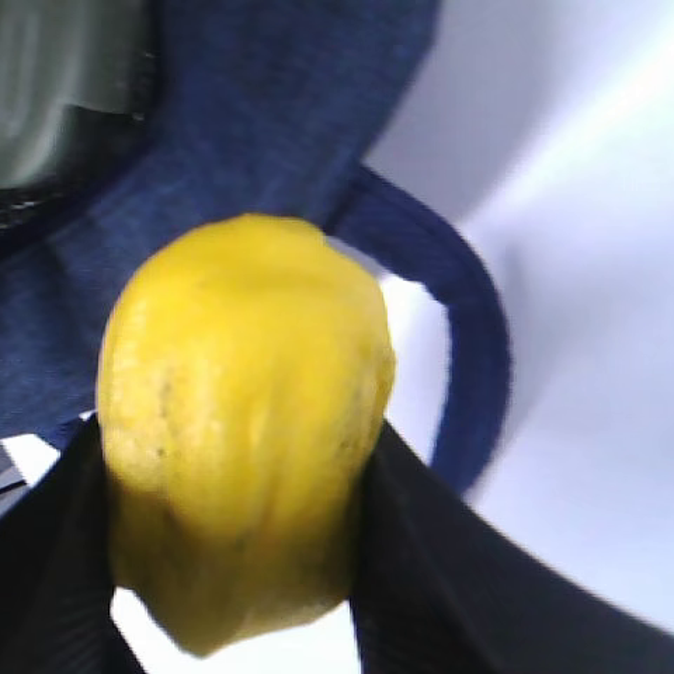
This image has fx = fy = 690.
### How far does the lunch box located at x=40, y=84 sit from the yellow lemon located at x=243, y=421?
9.8 centimetres

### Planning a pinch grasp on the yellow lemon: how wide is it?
4.2 centimetres

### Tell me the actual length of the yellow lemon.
6.4 centimetres

